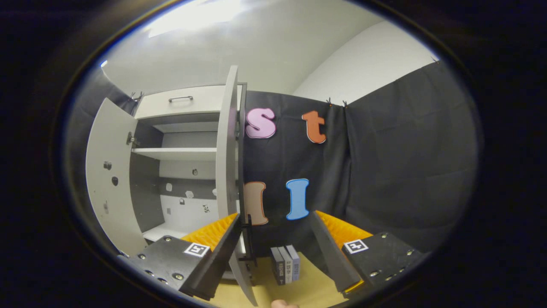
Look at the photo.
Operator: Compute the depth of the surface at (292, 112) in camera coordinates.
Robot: The scene depth at the surface at (292, 112) is 0.920 m.
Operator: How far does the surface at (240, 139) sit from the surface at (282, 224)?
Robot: Between the surface at (282, 224) and the surface at (240, 139), the distance is 0.655 m.
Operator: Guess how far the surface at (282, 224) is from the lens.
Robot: The surface at (282, 224) has a depth from the camera of 0.764 m.
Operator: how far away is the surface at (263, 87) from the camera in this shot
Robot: Measured from the camera, the surface at (263, 87) is 1.980 m away.
